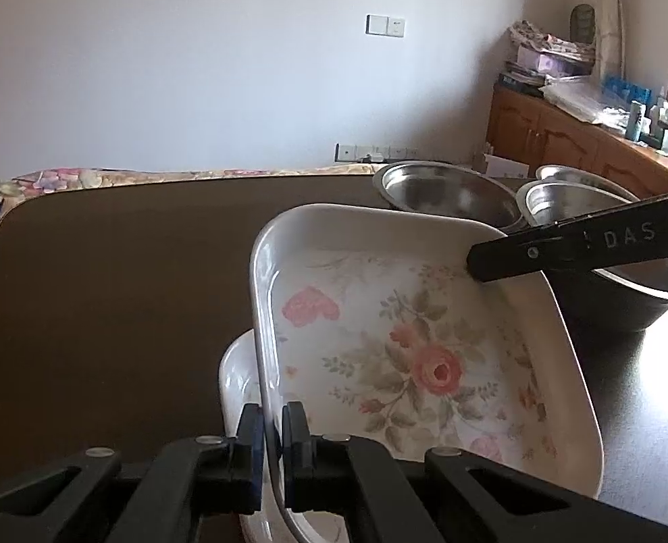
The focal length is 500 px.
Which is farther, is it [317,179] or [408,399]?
[317,179]

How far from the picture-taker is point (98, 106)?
1.757 m

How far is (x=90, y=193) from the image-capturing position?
411mm

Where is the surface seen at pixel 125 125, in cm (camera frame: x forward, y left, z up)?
(183.0, 81.8, 59.5)

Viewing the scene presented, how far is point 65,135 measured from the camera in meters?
1.775

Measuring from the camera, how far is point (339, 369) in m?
0.183

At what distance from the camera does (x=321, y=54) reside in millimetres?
1871

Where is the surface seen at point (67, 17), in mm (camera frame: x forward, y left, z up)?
(1534, 976, 987)

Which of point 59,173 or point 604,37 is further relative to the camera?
point 604,37

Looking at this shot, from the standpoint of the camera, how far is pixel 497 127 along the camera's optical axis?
212.0 cm

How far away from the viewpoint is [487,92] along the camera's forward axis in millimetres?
2097

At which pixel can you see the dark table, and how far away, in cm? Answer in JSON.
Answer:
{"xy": [112, 303], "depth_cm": 28.8}

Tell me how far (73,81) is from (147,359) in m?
1.864

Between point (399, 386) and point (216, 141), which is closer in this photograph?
point (399, 386)

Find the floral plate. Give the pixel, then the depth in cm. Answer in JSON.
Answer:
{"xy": [416, 350], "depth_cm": 19.6}

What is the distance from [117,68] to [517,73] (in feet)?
5.364

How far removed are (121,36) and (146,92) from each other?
0.254m

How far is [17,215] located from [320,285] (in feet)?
1.053

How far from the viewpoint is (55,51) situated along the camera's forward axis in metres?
1.588
